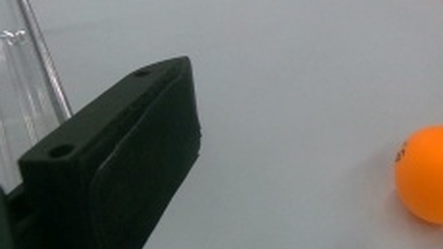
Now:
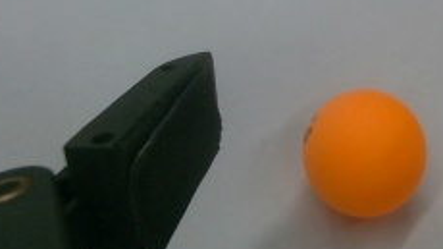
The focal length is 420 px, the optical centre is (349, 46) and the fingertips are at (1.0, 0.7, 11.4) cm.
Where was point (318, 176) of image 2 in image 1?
[407, 188]
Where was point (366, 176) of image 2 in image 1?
out of view
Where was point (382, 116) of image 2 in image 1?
out of view
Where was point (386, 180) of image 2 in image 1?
out of view
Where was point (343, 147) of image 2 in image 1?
[431, 163]
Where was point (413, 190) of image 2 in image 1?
out of view
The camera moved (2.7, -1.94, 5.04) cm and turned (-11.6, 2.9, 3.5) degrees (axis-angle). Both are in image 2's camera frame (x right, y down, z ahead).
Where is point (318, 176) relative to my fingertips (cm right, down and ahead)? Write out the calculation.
Match in image 1: (407, 188)
Lens distortion: small
With the camera's turn undone = (407, 188) rotated by (11.6, -2.9, -3.5) degrees = (389, 95)
Shift in y = 95 - 176 = -81 px
Pixels from centre = 95 - 46 = 49 px
Depth = (focal length × move down - pixels from centre × move ahead) / shift = (420 × (-1.94) - 49 × 5.04) / (-81) = (-814.8 - 246.96) / (-81) = -1061.76 / (-81) = 13.1 cm
Right of the camera = (x - centre x) × depth / focal length = (318 - 349) × 13.1 / 420 = -1.0 cm
Down from the camera = (y - centre y) × depth / focal length = (176 - 46) × 13.1 / 420 = 4.1 cm
Offset = (right, down, depth) - fingertips = (-1.0, 4.1, 13.1) - (1.0, 0.7, 11.4) = (-2.0, 3.4, 1.7) cm
Between the fingers? no
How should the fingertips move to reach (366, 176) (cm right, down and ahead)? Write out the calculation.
Match in image 1: out of view, so can't triangulate
Estimated depth ≈ 12.0 cm
Right of the camera = (x - centre x) × depth / focal length = (366 - 349) × 12.0 / 420 = 0.5 cm
Down from the camera = (y - centre y) × depth / focal length = (176 - 46) × 12.0 / 420 = 3.7 cm
Offset = (right, down, depth) - fingertips = (0.5, 3.7, 12.0) - (1.0, 0.7, 11.4) = (-0.5, 3.0, 0.6) cm
Between the fingers? no
